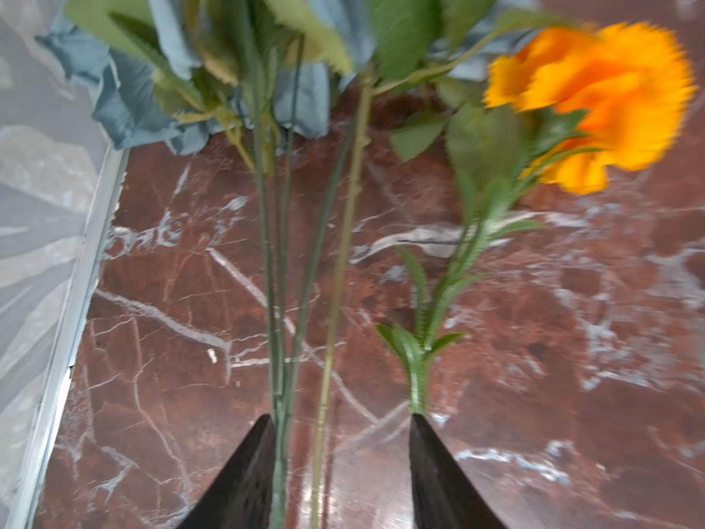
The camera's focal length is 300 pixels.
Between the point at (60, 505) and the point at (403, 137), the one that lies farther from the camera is the point at (60, 505).
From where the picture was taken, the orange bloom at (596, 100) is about 123 mm away.
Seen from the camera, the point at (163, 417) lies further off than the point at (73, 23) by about 66 mm.
